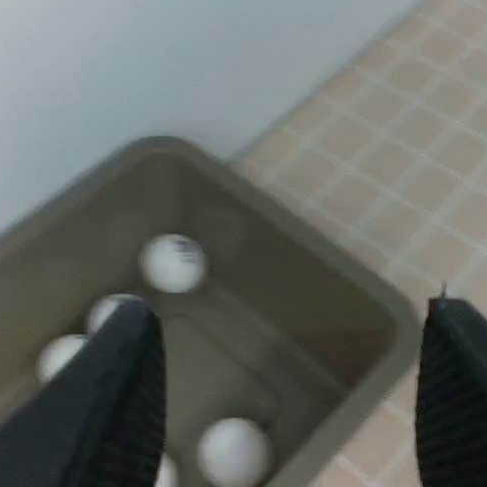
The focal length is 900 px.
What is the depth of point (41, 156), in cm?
52.9
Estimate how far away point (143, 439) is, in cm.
10.0
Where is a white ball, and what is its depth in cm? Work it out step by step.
Position in the image: (235, 448)
Edges: (198, 452), (271, 452)
Apparent span = 271 - 198 = 73 px
True span ≈ 4.4 cm
Depth = focal length × true span / apparent span = 900 × 4.4 / 73 = 54.2 cm
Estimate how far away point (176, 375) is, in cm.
57.7
